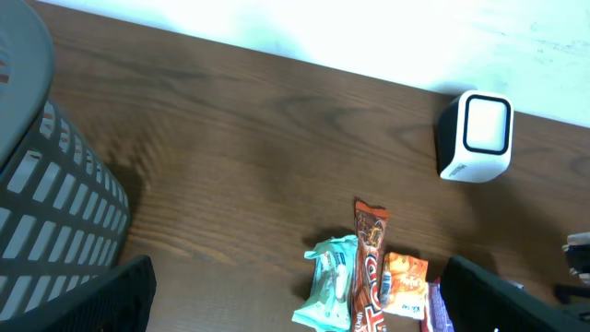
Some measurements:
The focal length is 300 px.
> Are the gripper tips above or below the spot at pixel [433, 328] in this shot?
above
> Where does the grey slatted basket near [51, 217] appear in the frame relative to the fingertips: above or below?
above
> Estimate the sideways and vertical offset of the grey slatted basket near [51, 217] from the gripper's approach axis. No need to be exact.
18 cm left and 5 cm down
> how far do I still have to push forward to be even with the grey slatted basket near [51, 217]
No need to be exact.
10 cm
